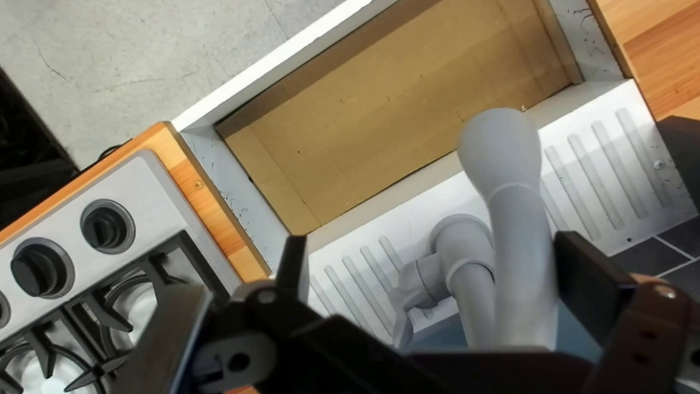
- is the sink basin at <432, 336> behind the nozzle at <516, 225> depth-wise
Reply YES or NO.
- YES.
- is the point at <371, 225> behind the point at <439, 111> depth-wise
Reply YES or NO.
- NO.
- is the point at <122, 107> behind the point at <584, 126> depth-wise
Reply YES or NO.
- YES.
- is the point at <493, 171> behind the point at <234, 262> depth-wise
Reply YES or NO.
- NO.
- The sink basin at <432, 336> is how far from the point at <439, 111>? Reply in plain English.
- Roughly 21.8 centimetres in a straight line.
